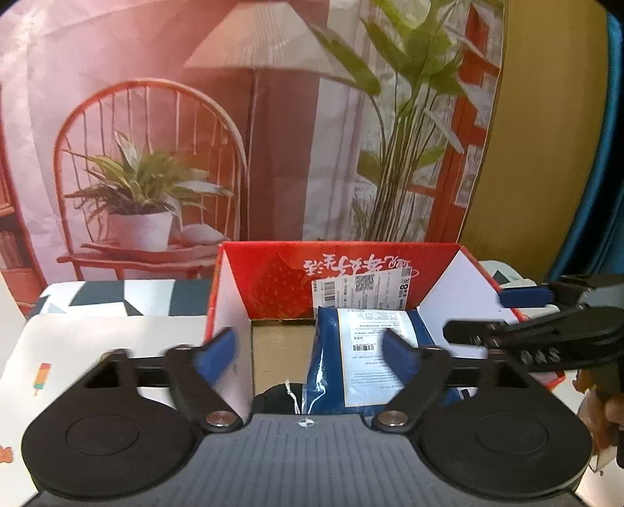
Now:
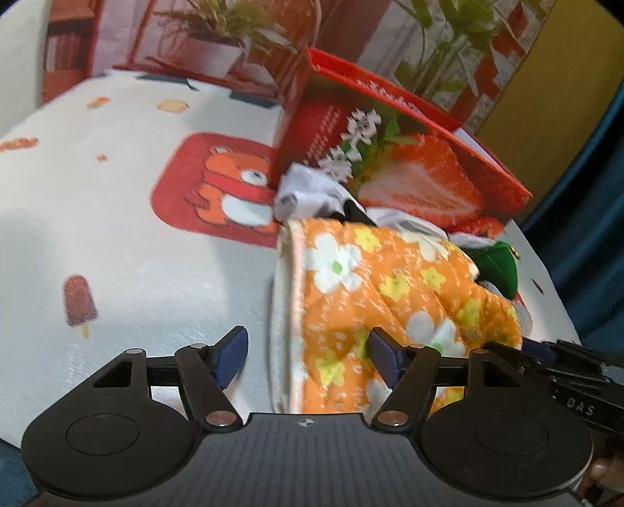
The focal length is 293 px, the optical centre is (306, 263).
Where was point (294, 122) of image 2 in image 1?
hidden
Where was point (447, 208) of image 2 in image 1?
hidden
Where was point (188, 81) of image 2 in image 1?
[125, 291]
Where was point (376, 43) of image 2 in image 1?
[322, 144]
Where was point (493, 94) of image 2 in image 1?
[479, 141]
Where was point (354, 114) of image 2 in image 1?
hidden
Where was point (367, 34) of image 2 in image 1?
[306, 138]
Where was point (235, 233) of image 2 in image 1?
out of view
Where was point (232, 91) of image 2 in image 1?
[172, 291]
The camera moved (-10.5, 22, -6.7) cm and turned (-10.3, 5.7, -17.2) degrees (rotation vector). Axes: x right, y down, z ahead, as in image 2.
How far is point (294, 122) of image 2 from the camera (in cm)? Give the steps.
In image 1: hidden, so can't triangulate
Depth ≈ 23.6 cm
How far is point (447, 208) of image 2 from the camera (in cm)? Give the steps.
In image 1: hidden, so can't triangulate
Depth ≈ 30.3 cm
